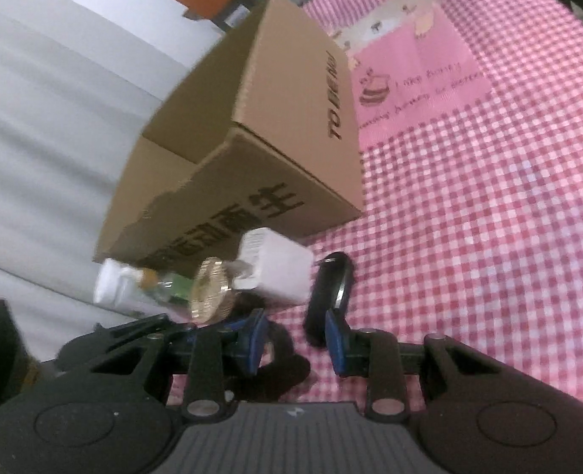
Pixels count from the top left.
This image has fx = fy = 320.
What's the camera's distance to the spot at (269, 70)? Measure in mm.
192 millimeters
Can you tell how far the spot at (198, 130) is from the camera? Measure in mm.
430 millimeters
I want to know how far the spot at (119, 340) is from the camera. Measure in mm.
185 millimeters
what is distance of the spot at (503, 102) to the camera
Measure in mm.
166 millimeters
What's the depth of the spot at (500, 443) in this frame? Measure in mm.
38 millimeters
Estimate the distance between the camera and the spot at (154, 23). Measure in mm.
1122 millimeters
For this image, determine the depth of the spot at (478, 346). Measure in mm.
135 millimeters
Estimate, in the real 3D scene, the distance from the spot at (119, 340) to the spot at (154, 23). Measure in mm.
1514 millimeters
